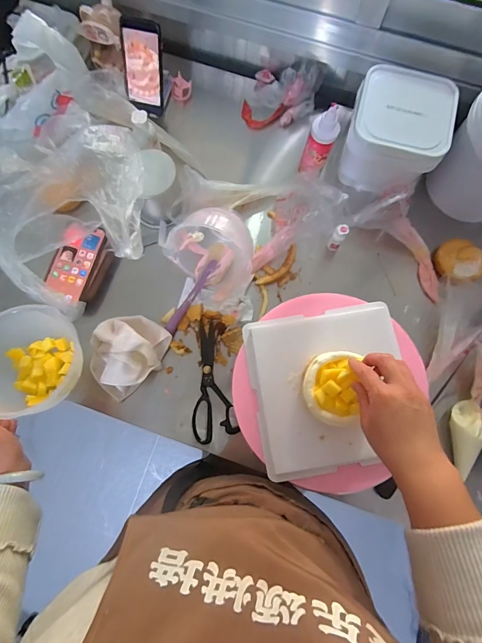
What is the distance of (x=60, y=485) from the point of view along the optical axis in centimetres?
127.2

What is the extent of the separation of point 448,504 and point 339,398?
165mm

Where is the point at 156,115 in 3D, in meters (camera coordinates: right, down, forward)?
(-0.182, -0.443, 0.745)

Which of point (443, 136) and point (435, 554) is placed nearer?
point (435, 554)

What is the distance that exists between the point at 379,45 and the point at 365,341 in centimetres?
66.7

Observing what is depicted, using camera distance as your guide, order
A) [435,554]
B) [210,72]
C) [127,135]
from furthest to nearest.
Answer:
[210,72] > [127,135] > [435,554]

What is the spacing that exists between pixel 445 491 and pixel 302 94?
75.8cm

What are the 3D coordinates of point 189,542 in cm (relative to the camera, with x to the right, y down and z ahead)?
(-4.5, 19.0, 29.9)

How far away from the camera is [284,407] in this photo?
1.650ft

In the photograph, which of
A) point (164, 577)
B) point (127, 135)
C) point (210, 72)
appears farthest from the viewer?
point (210, 72)

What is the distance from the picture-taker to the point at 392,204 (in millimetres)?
635

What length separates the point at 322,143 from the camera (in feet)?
2.039

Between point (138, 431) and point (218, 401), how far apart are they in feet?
2.680

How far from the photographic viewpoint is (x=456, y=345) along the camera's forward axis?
0.629 meters

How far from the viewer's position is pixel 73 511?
1.267 metres

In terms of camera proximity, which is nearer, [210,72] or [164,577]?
[164,577]

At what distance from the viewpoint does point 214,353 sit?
655 mm

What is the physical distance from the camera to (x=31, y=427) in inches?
50.35

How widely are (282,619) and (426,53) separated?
39.02 inches

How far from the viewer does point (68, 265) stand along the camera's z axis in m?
0.642

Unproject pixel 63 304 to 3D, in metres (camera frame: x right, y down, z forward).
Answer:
(-0.309, -0.030, 0.605)

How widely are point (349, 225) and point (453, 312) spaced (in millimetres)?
247
